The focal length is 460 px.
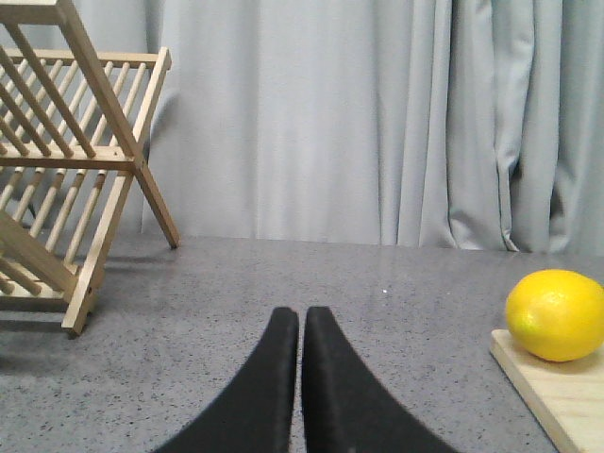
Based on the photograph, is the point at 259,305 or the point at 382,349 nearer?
the point at 382,349

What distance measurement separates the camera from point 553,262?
66.0 cm

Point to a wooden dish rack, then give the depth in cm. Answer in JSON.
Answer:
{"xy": [66, 170], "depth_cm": 50.8}

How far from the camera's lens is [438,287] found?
1.788ft

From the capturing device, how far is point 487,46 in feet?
2.125

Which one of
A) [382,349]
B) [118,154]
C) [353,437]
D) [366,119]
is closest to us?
[353,437]

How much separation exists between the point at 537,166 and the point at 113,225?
0.571m

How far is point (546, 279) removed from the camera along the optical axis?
1.129 ft

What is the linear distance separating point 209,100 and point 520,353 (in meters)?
0.521

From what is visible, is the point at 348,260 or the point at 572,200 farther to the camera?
the point at 572,200

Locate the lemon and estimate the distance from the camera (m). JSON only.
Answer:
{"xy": [556, 316], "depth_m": 0.322}

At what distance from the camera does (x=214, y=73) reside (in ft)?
2.220

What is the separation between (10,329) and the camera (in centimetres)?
40.3

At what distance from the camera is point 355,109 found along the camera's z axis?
2.240 feet

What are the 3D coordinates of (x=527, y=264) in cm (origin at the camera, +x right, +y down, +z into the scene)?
(30.9, 7.9, 64.5)

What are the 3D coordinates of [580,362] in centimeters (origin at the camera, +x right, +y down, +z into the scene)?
(20.5, 11.4, 34.6)

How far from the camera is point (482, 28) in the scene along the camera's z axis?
64.5 cm

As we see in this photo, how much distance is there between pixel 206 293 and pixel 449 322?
0.251 m

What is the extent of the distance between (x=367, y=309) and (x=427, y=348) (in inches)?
3.45
